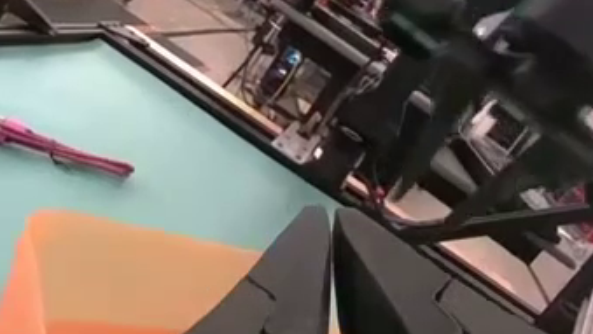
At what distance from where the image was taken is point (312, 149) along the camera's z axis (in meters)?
0.923

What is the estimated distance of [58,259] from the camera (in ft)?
1.048

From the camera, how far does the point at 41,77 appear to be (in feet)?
2.142

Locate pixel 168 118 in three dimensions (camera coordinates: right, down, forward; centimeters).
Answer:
(-18.0, -7.0, 79.2)

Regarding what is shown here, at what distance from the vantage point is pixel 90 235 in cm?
33.2

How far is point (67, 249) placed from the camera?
0.323 meters

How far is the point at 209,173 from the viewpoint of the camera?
71.3 centimetres

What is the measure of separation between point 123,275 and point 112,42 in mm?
646

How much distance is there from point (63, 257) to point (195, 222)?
261 mm

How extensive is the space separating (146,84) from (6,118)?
33.6cm

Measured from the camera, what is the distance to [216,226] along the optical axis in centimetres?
60.0

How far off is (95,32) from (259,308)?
89.2cm

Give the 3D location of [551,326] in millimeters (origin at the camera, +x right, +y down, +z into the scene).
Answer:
(405, 252, 924)

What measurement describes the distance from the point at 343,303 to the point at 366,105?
0.638 meters

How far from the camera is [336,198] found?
34.79 inches

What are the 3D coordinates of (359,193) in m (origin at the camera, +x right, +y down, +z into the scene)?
(0.099, 0.040, 0.908)

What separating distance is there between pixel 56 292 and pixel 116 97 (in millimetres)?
459

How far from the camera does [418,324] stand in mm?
65
